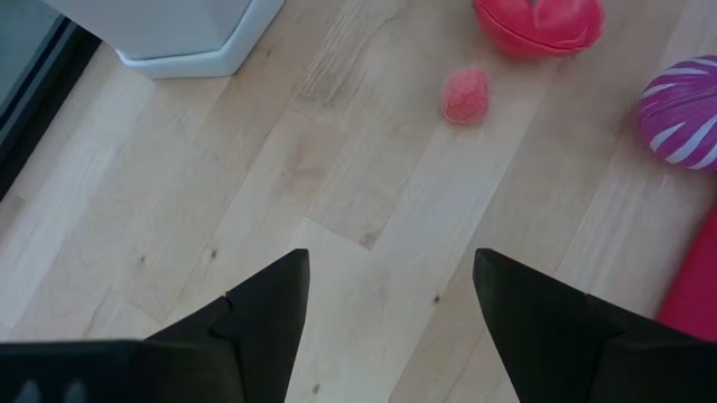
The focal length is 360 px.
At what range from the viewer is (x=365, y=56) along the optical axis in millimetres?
234

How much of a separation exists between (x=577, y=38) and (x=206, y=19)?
0.201 metres

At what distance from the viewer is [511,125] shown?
0.211 metres

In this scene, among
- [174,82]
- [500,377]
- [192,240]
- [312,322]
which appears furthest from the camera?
[174,82]

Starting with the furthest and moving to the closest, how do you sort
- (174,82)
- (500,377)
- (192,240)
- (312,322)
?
1. (174,82)
2. (192,240)
3. (312,322)
4. (500,377)

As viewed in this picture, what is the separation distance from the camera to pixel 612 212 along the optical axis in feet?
0.636

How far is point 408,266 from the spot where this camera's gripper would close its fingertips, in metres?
0.100

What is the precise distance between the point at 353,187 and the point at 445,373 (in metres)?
0.116

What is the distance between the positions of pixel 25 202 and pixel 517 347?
33.0 cm

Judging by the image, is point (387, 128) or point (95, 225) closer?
point (387, 128)

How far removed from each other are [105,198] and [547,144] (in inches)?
11.29

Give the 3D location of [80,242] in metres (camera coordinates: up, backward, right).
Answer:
(-0.026, -0.245, -0.192)

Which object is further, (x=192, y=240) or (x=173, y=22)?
(x=192, y=240)

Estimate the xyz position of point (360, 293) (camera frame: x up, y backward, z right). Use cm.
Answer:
(-5.1, -20.8, -0.1)

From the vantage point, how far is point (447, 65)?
0.224 metres

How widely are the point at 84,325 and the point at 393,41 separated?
27.2 cm

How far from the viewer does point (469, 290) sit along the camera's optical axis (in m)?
0.199

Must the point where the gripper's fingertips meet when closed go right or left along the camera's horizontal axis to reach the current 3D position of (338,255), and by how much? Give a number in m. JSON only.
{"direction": "left", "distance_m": 0.023}

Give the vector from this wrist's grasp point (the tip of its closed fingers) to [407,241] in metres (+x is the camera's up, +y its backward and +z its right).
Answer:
(-0.002, -0.099, 0.016)

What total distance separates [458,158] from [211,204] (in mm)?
158

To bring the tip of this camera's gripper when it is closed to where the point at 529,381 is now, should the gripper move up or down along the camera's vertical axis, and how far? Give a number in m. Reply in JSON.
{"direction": "down", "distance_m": 0.019}

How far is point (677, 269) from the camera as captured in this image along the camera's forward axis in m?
0.183

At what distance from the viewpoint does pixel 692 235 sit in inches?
7.24

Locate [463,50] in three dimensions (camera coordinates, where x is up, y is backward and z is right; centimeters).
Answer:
(9.5, -22.4, 6.3)

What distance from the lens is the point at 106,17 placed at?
19.0 centimetres

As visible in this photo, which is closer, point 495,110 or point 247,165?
point 495,110

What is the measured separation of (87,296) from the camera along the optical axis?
0.777 feet
